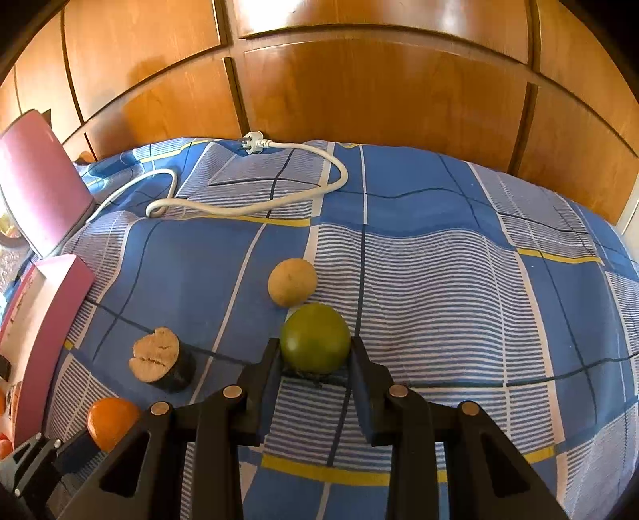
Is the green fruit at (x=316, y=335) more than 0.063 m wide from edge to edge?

no

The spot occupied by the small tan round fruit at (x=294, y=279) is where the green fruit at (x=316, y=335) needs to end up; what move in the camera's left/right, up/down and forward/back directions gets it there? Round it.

0.01 m left; 0.02 m up; 0.03 m forward

